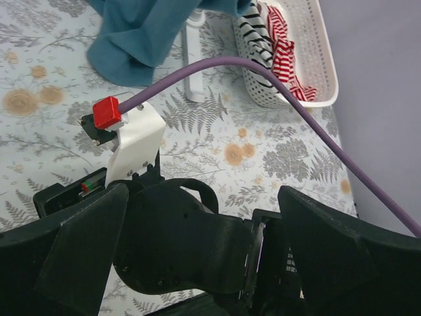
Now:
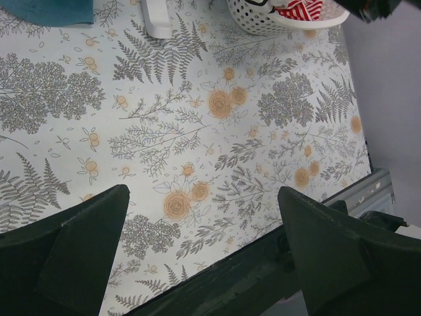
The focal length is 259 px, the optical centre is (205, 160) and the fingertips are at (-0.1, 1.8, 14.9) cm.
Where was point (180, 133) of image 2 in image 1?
[201, 172]
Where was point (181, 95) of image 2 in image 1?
[205, 143]
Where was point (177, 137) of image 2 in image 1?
[199, 175]
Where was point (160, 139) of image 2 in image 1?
[186, 174]
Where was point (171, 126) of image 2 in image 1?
[195, 166]
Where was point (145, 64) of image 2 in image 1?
[181, 118]
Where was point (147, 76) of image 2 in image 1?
[182, 126]
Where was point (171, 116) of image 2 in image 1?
[196, 158]
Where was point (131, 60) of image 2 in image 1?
[173, 114]
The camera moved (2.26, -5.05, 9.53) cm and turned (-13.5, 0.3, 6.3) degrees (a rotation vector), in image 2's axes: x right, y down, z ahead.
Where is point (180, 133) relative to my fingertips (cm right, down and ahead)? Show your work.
Match in image 1: (201, 172)
Lens distortion: small
Corrected for the turn = (201, 172) rotated by (13.5, -0.3, -6.3) degrees = (198, 111)
Shift in y = 111 - 133 = -22 px
Pixels from centre = 111 - 160 = -49 px
Depth = (focal length * move down - pixels from centre * move ahead) / shift = (259 * (-5.05) - (-49) * 9.53) / (-22) = (-1307.95 - (-466.97)) / (-22) = -840.98 / (-22) = 38.2 cm
Right of the camera = (x - centre x) * depth / focal length = (180 - 205) * 38.2 / 259 = -3.7 cm
Down from the camera = (y - centre y) * depth / focal length = (133 - 160) * 38.2 / 259 = -4.0 cm
Offset = (right, down, depth) - fingertips = (-3.7, -4.0, 38.2) - (-0.1, 1.8, 14.9) = (-3.6, -5.8, 23.3) cm
Between the fingers? no
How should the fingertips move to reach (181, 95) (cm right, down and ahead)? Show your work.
Match in image 1: (205, 143)
Lens distortion: small
Corrected for the turn = (205, 143) rotated by (13.5, -0.3, -6.3) degrees = (198, 80)
Shift in x = 198 - 181 = 17 px
Pixels from centre = 198 - 205 = -7 px
Depth = (focal length * move right - pixels from centre * move ahead) / shift = (259 * 2.26 - (-7) * 9.53) / 17 = (585.34 - (-66.71)) / 17 = 652.05 / 17 = 38.4 cm
Right of the camera = (x - centre x) * depth / focal length = (181 - 205) * 38.4 / 259 = -3.6 cm
Down from the camera = (y - centre y) * depth / focal length = (95 - 160) * 38.4 / 259 = -9.6 cm
Offset = (right, down, depth) - fingertips = (-3.6, -9.6, 38.4) - (-0.1, 1.8, 14.9) = (-3.5, -11.4, 23.5) cm
Between the fingers? no
